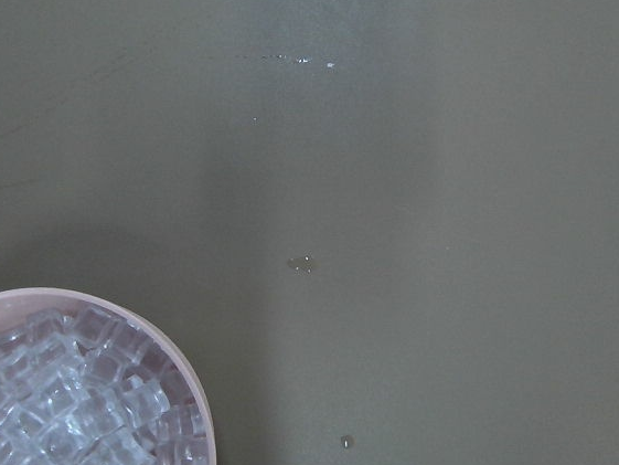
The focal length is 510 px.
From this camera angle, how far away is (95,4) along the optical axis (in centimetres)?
39.7

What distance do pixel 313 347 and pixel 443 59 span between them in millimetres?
239

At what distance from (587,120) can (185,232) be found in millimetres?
315

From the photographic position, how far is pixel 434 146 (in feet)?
1.27

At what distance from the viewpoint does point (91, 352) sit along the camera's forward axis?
0.32 meters

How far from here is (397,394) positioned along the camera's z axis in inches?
14.73

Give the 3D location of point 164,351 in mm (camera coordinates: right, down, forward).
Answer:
(-91, 75, 318)

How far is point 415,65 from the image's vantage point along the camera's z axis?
1.287 feet

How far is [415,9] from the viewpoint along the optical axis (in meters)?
0.40

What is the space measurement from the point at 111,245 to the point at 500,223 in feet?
0.96

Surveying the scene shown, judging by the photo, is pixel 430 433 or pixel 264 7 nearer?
pixel 430 433

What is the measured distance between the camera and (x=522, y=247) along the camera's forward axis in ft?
1.25

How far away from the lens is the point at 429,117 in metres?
0.39

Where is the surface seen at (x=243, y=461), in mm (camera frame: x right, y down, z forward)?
(-48, 167, 371)

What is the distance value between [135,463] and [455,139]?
0.31 meters

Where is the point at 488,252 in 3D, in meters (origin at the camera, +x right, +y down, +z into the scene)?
(0.133, 0.015, 0.382)

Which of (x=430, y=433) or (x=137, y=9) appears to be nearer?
(x=430, y=433)

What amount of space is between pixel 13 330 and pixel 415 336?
0.27 metres

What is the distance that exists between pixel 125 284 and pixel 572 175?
345 mm

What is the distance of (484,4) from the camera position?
39.6 centimetres
